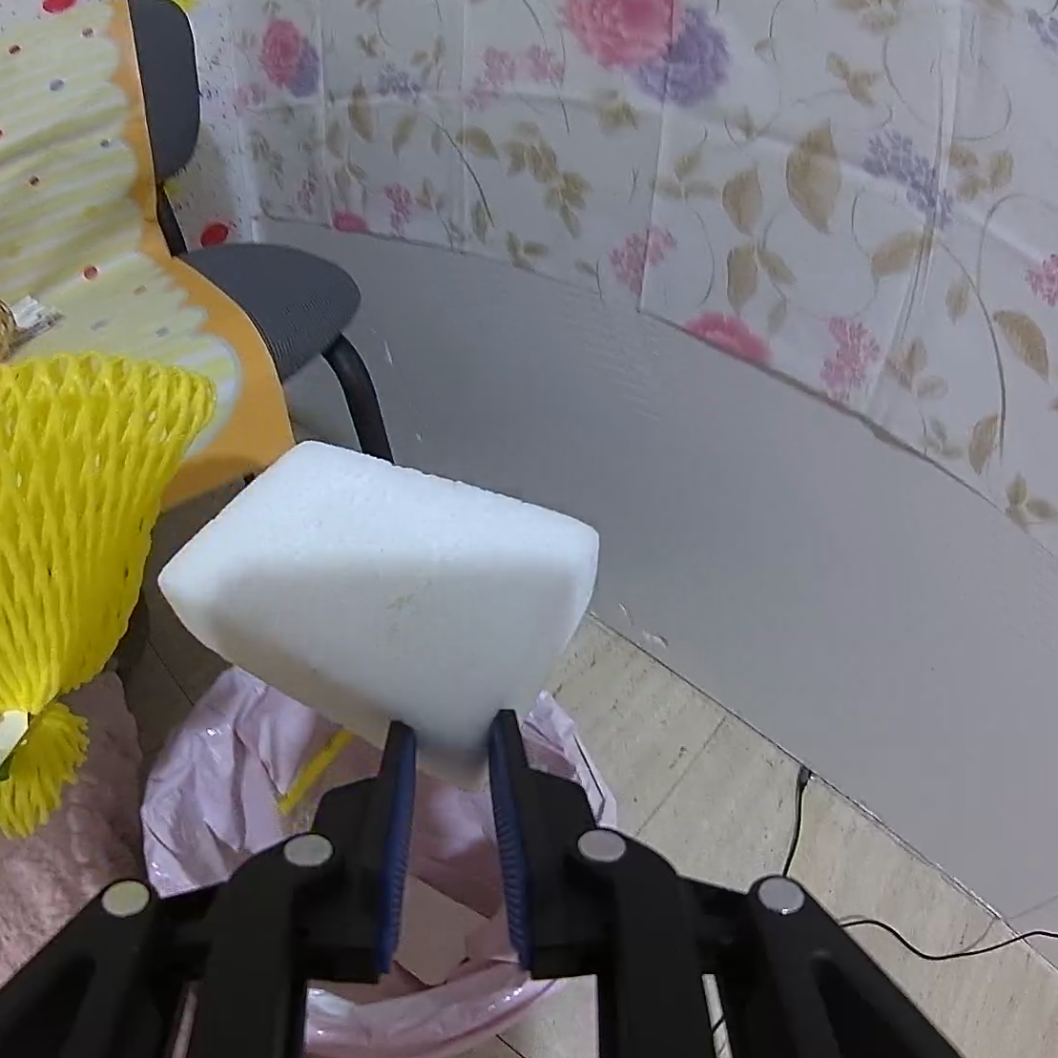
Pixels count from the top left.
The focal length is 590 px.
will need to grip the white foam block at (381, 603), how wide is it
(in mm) approx. 68 millimetres
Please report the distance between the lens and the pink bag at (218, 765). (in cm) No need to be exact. approx. 35 centimetres
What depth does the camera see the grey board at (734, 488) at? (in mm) approx. 484 millimetres
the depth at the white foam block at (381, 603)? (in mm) approx. 132 millimetres
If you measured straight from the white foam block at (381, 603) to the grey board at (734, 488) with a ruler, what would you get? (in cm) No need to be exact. approx. 46 centimetres
